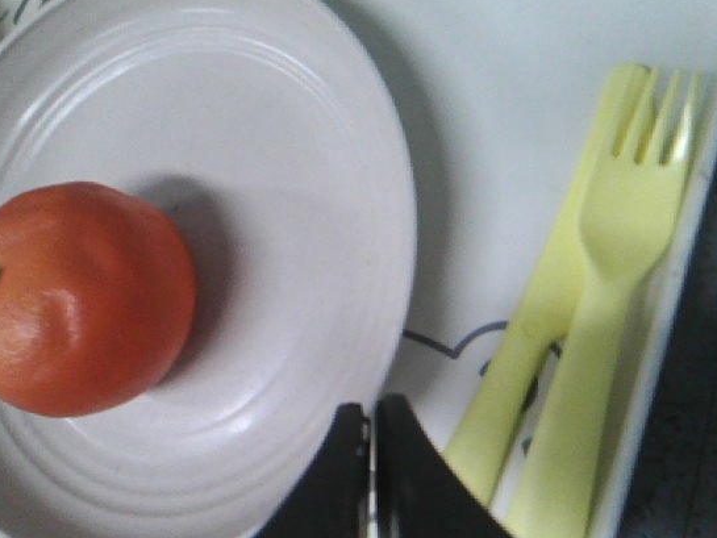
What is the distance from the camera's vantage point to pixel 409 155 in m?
0.200

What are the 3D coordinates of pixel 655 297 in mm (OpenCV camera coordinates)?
(75, 7, 163)

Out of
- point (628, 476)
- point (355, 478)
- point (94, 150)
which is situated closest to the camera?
point (355, 478)

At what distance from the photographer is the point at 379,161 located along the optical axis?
0.673 feet

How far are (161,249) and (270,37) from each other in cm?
8.6

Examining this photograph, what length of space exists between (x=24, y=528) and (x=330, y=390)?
107 millimetres

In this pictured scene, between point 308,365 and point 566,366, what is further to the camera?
point 308,365

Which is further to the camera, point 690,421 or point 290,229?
point 290,229

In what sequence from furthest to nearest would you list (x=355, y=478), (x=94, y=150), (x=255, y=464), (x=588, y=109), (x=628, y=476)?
(x=94, y=150)
(x=255, y=464)
(x=588, y=109)
(x=628, y=476)
(x=355, y=478)

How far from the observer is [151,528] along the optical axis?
8.01 inches

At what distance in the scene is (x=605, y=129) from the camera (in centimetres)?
17.7

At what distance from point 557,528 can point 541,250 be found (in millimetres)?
74

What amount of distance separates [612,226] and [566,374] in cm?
4.0

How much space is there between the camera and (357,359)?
19.5 centimetres

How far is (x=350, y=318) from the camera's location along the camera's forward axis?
200 millimetres

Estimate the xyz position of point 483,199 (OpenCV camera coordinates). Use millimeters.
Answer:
(37, -21, 192)

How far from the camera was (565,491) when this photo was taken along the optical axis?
0.164 metres

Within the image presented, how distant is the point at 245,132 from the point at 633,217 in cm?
12.8

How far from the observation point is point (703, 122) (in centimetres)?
16.6

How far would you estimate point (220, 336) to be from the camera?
21.6cm

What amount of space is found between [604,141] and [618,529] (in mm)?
103

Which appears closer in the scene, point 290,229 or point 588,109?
point 588,109

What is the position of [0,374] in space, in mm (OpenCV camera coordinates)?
(-94, 28, 173)
